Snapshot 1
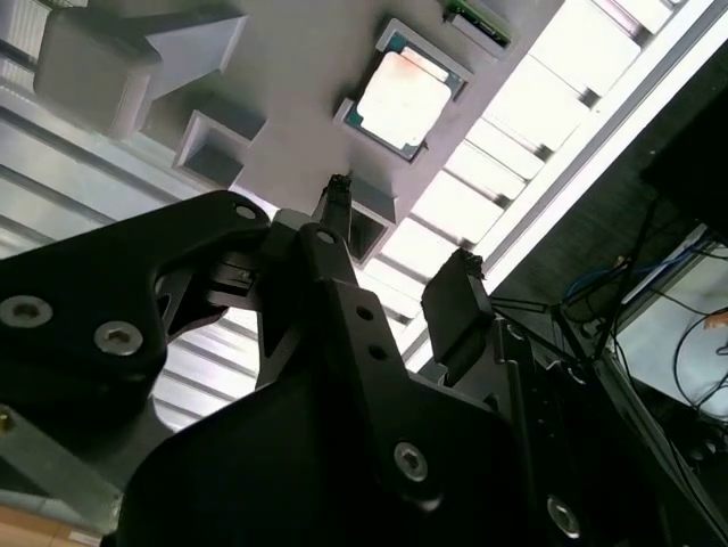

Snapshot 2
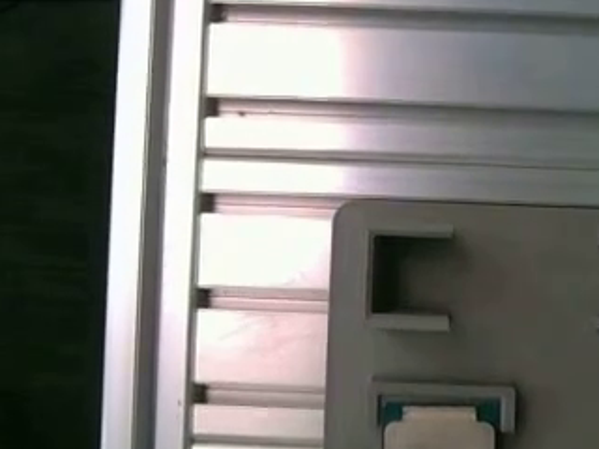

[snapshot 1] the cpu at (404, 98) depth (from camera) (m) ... 0.253
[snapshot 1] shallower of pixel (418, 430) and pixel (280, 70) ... pixel (418, 430)
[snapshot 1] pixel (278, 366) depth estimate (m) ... 0.100
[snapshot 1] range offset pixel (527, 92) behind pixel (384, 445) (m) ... 0.207
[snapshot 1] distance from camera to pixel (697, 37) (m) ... 0.253
